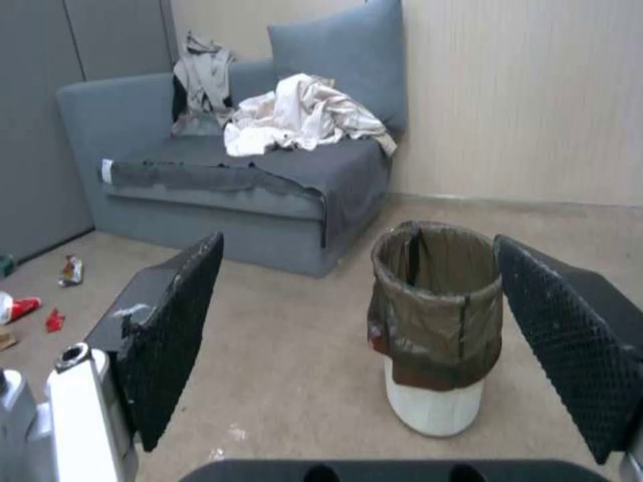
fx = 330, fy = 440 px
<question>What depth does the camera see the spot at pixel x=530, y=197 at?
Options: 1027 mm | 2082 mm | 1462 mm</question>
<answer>1462 mm</answer>
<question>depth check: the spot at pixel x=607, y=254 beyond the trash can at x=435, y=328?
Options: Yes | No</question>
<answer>Yes</answer>
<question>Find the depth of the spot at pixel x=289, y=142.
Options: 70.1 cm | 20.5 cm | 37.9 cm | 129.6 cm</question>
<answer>129.6 cm</answer>
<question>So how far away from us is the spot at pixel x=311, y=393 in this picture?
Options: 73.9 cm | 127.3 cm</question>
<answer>73.9 cm</answer>
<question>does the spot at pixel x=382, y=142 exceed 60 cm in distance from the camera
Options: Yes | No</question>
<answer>Yes</answer>
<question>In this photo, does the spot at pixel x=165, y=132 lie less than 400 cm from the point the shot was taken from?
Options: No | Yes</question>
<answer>Yes</answer>
